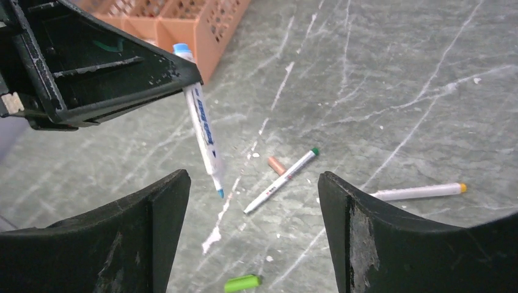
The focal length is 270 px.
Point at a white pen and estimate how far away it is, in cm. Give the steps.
Position in the image: (311, 154)
Endpoints: (244, 213), (317, 149)
Span in the image = √((317 - 244)² + (213 - 149)²) = 97 px
Physical span ≈ 12.9 cm
Depth = focal length · physical span / span in the image = 270 · 12.9 / 97 = 35.9 cm
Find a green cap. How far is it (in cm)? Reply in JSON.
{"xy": [247, 282], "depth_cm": 31.0}
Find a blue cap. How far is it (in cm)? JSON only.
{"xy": [180, 48], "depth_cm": 17.8}
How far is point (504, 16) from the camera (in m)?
0.383
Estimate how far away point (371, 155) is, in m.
0.345
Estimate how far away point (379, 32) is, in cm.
42.9
